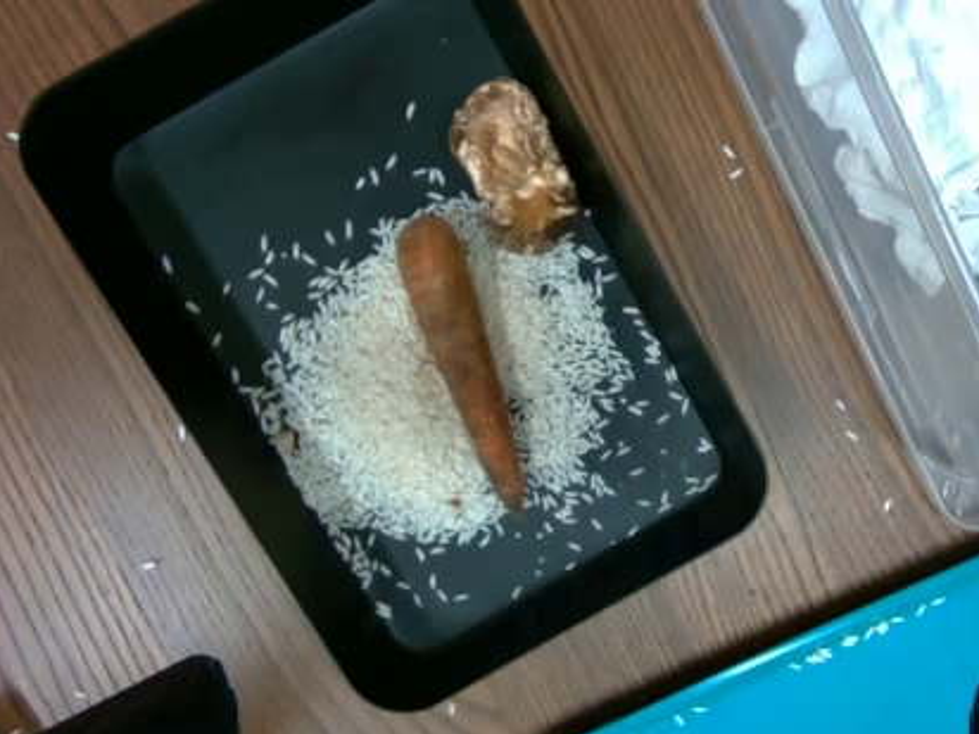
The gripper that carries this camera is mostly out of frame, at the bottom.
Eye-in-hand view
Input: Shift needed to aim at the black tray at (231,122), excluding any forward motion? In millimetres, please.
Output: Correction is 152 mm left and 47 mm up.
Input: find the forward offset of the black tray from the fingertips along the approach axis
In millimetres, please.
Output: 264 mm forward.
